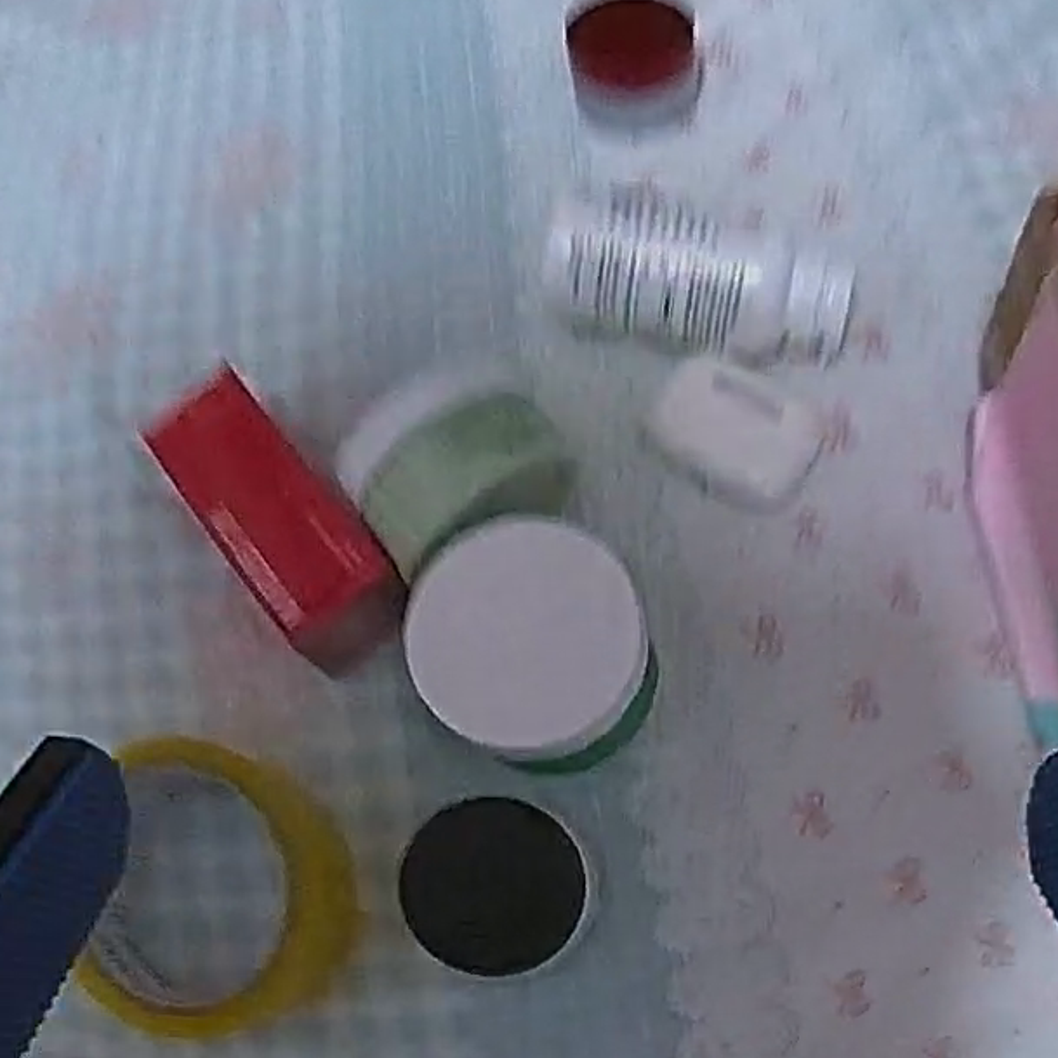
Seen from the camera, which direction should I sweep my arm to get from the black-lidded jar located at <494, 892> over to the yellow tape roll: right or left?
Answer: left
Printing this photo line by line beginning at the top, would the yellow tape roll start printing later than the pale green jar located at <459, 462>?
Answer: yes
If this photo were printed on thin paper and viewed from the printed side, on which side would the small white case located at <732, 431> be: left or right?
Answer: right
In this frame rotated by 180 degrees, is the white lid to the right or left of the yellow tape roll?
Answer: left
